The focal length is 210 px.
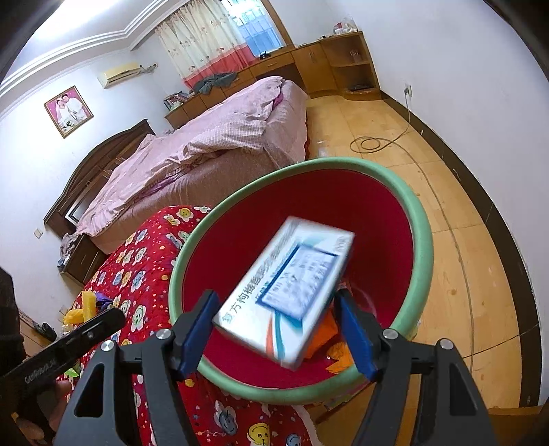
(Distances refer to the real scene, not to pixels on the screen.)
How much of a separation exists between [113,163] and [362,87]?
3069 millimetres

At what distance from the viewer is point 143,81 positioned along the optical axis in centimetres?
228.1

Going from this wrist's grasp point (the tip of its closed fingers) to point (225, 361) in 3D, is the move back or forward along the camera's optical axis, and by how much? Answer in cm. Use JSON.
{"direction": "forward", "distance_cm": 2.6}

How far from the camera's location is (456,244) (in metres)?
0.586

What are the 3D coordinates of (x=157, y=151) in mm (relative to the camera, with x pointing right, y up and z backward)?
(-1120, 824, -1653)

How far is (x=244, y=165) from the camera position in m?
0.752

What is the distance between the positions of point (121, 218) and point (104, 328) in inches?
52.16

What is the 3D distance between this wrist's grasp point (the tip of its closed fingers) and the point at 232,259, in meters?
0.155

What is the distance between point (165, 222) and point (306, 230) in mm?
333

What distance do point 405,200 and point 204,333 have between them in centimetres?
15.3

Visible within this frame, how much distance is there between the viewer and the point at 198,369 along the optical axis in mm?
134

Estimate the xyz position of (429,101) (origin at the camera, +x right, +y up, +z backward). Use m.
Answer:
(0.876, 0.782, -0.762)

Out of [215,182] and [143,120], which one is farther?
[143,120]

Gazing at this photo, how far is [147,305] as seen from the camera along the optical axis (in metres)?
0.214

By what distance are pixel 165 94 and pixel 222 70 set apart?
4.066 feet

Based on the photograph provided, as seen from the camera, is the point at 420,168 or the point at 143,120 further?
the point at 143,120

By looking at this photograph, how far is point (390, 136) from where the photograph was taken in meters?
1.186

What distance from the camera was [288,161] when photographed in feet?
2.505

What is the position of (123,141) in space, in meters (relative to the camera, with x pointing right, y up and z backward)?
(-2.028, 1.289, -2.042)

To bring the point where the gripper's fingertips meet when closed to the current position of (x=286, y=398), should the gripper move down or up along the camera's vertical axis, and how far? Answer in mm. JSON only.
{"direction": "down", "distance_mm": 61}

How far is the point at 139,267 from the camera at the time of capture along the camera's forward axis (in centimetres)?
28.6

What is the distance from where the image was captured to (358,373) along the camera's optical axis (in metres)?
0.092

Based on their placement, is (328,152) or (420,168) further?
(328,152)

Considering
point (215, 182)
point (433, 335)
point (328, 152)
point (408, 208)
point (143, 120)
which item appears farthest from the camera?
point (143, 120)

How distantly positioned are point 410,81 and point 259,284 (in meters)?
1.562

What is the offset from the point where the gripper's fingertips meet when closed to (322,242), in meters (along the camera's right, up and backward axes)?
(0.026, 0.035, 0.010)

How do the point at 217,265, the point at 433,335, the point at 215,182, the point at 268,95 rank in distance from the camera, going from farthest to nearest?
1. the point at 268,95
2. the point at 215,182
3. the point at 433,335
4. the point at 217,265
